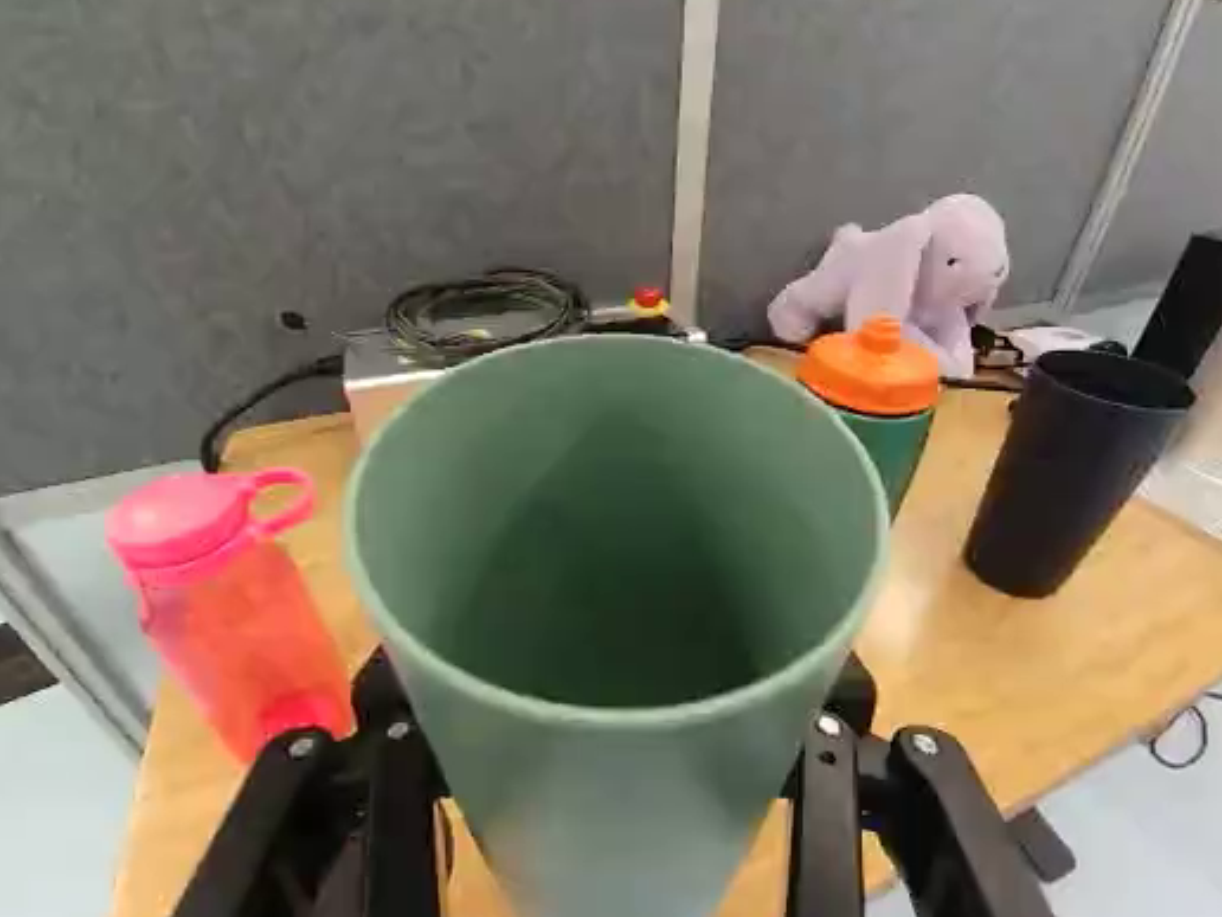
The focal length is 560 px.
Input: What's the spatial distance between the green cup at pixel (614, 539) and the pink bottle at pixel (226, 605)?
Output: roughly 21.4 cm
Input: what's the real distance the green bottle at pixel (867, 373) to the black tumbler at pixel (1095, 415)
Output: roughly 17.9 cm
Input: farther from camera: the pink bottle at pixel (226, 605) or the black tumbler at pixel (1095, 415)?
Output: the black tumbler
